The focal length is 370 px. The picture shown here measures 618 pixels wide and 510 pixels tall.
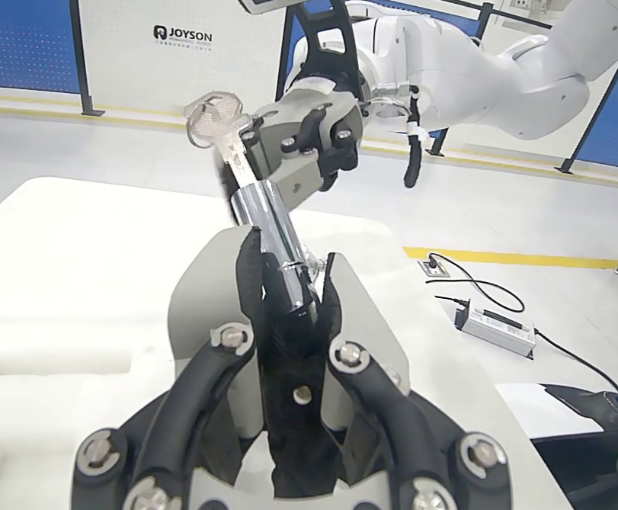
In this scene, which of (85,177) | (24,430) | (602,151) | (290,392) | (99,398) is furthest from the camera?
(602,151)

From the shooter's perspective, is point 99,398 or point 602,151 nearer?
point 99,398

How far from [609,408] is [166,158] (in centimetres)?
235.9

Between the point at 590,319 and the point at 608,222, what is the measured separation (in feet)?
5.014

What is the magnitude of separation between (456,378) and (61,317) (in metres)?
0.389

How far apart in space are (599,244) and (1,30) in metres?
4.273

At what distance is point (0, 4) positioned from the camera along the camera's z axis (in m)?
2.243

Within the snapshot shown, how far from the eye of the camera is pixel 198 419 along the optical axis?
75 mm

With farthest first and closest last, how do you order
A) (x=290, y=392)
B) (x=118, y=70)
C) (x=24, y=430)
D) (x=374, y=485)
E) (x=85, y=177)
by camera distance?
1. (x=118, y=70)
2. (x=85, y=177)
3. (x=24, y=430)
4. (x=290, y=392)
5. (x=374, y=485)

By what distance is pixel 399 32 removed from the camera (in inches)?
12.79

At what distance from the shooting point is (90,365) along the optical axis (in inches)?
10.76

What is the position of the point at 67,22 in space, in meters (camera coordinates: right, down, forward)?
(-1.665, -1.609, 2.380)

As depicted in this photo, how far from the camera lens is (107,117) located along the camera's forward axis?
2713 millimetres

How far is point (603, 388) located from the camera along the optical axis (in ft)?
4.185

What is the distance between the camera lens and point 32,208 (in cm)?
47.3

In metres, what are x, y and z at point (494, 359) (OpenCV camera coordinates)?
(0.657, 0.370, 1.299)

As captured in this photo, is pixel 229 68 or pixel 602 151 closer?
pixel 229 68

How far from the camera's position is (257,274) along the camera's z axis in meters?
0.117

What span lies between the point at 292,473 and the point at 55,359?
0.247 meters

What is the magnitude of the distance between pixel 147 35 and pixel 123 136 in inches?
30.26

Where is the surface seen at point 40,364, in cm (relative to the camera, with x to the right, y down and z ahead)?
(-20.7, 8.4, 26.3)

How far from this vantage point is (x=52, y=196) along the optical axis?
508 mm

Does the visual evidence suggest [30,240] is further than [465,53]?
Yes
